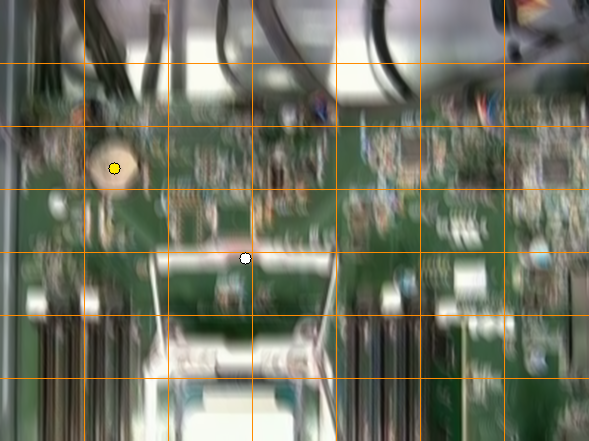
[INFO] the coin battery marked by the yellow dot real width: 2.1 centimeters
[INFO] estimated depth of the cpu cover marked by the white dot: 23.6 centimeters
